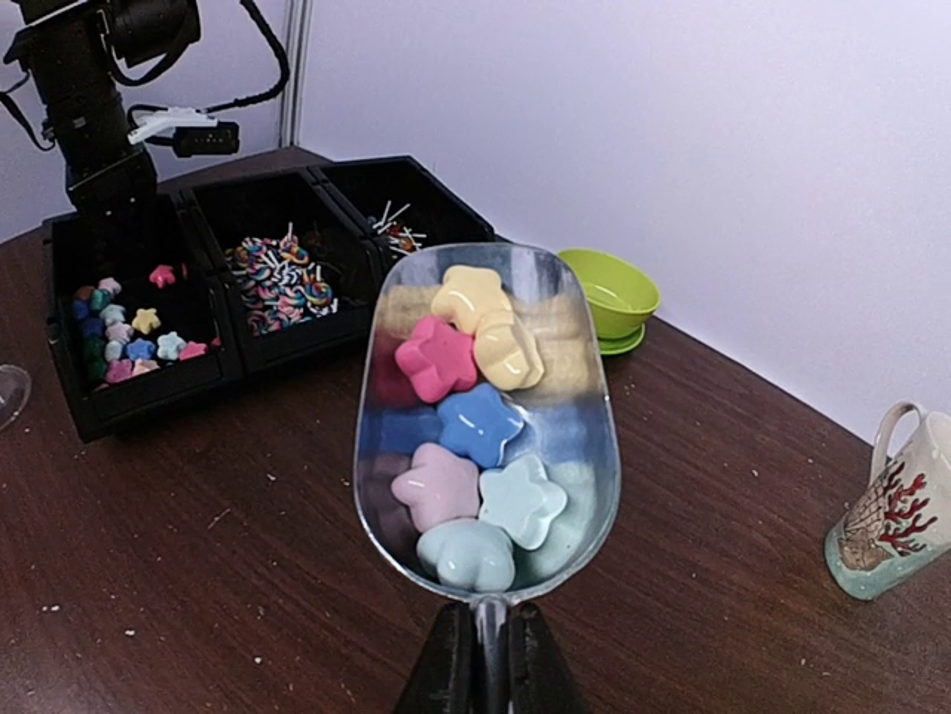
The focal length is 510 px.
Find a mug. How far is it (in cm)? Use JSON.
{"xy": [896, 528], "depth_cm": 25.6}
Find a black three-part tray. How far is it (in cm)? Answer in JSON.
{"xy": [332, 201], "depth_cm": 41.1}
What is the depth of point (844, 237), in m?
0.409
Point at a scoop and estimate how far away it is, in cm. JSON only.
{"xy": [566, 409], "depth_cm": 13.0}
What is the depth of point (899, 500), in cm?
25.7
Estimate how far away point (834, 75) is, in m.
0.348
